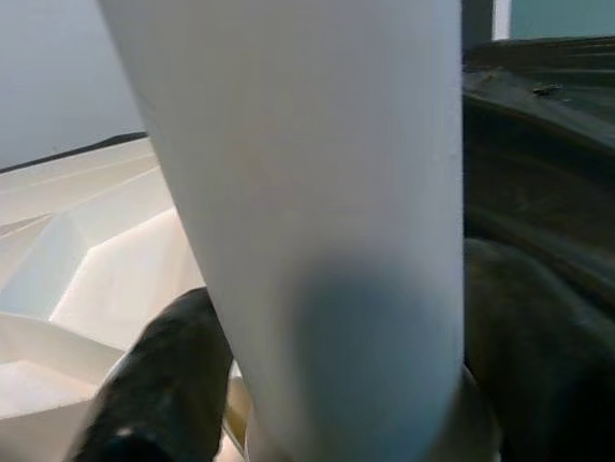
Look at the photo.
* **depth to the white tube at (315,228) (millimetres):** 53
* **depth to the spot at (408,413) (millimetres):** 64
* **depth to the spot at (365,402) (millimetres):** 61
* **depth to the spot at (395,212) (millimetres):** 52
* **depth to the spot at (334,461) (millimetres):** 67
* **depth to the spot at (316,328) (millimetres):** 56
